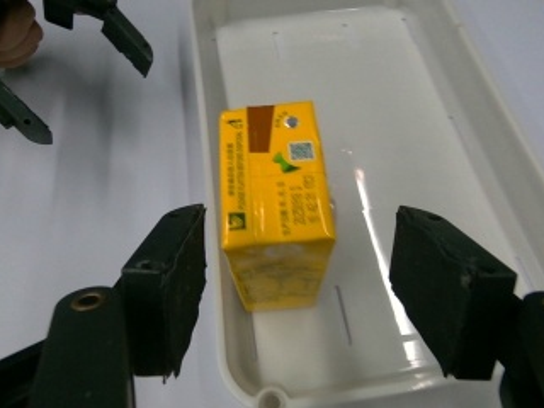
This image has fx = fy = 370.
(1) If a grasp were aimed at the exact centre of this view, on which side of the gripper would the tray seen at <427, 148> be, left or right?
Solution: right
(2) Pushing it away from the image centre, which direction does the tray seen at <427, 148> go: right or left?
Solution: right
